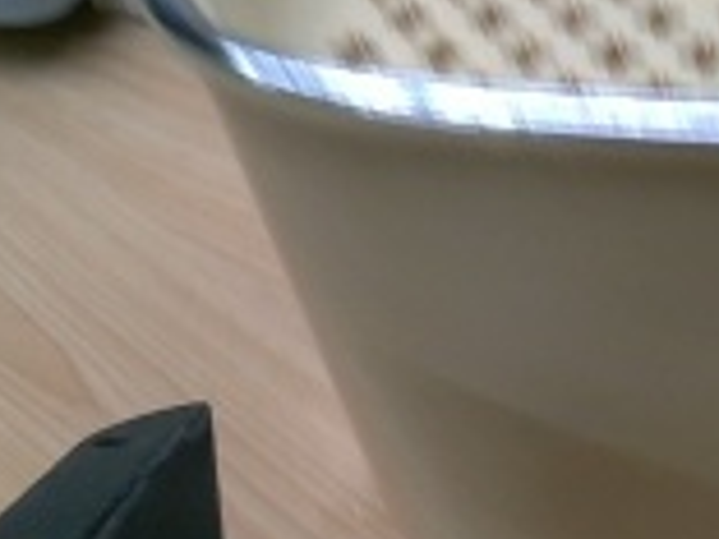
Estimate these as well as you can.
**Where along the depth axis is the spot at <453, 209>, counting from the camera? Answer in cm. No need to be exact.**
11 cm.

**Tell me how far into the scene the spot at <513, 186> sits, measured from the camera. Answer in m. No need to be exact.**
0.10 m.

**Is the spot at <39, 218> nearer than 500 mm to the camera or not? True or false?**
True.

